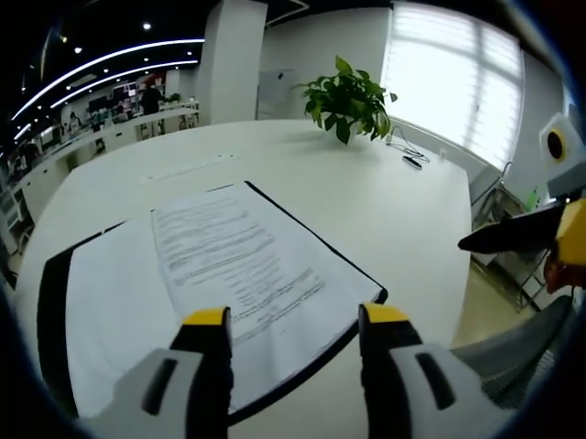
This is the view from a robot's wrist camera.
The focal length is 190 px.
distance from camera to the printed page near (230, 255) (cm)? Roughly is fine. Say it as you would aloud.
twenty-one centimetres
